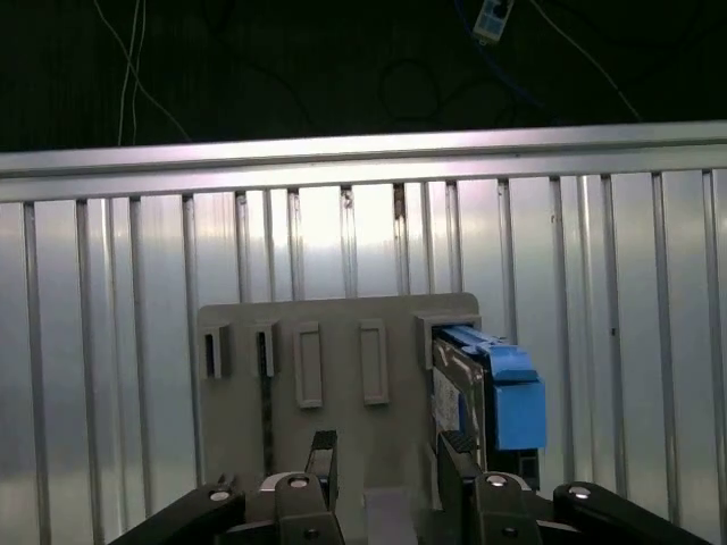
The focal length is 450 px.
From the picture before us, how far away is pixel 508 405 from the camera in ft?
0.589

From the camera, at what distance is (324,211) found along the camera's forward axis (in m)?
0.339

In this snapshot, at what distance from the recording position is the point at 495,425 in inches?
7.21

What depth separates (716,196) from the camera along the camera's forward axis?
0.342 meters

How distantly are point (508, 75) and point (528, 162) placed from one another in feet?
3.133

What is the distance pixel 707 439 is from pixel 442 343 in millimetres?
242

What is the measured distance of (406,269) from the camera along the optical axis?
1.127 feet

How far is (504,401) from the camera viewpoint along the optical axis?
0.589 feet

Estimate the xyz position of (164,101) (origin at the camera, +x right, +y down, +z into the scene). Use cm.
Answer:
(-50.8, -45.4, 115.5)

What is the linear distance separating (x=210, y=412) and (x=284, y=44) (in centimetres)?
108.4

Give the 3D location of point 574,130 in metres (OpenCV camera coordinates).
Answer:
(0.162, -0.112, 0.340)

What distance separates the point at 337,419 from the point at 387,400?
0.133 feet

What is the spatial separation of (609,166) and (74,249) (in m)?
0.409

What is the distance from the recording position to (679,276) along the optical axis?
34.2 centimetres

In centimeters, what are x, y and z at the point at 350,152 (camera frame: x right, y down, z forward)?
(-0.8, -9.4, 33.8)

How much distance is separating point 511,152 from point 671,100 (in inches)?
44.58

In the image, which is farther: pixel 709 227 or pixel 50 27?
pixel 50 27

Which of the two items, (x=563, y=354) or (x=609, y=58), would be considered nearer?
(x=563, y=354)

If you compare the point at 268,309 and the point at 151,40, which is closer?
the point at 268,309

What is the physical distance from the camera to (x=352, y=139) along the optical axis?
338 mm

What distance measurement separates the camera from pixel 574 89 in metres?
1.156
